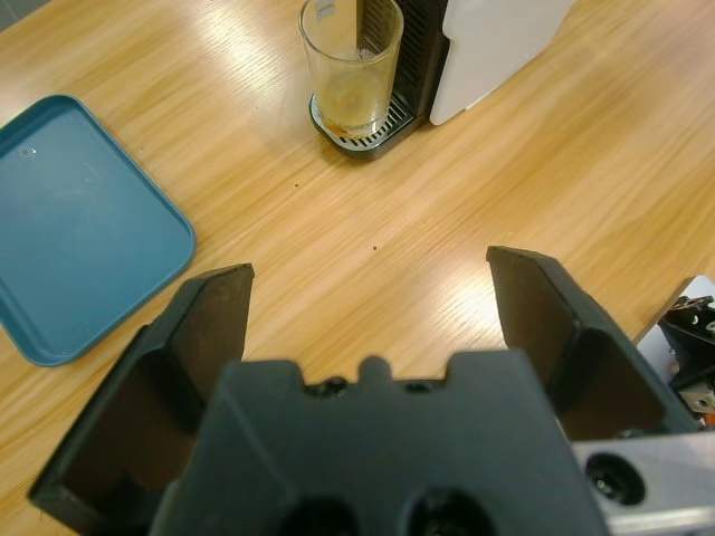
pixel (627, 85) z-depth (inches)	14.1
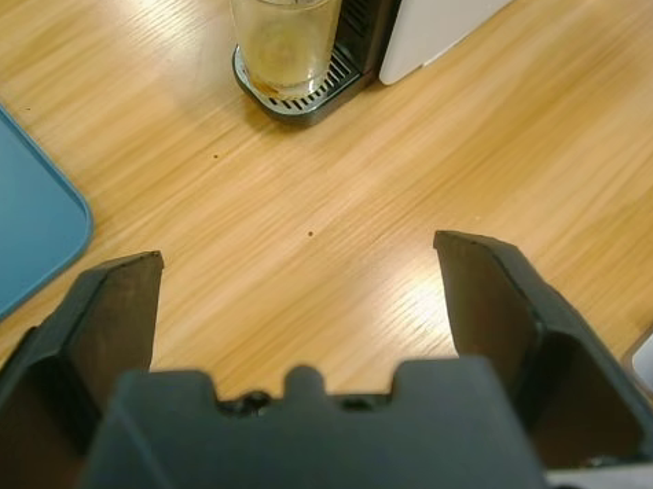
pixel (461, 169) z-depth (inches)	13.4
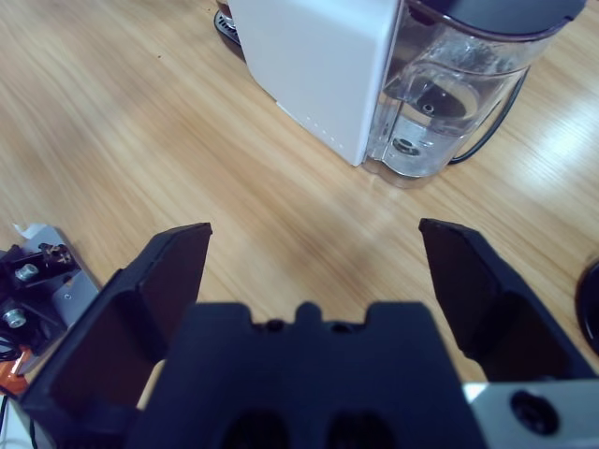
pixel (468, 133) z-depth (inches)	8.1
